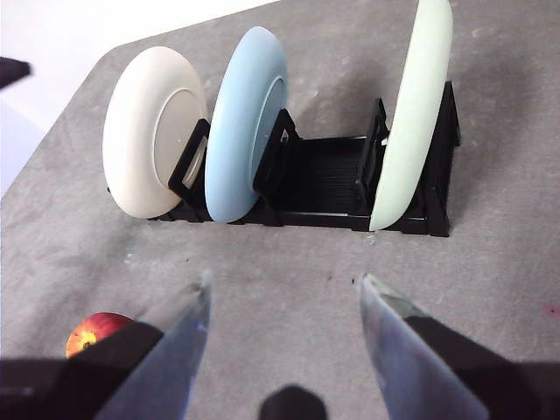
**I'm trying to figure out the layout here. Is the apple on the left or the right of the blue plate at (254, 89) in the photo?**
left

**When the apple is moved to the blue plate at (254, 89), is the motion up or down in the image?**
up

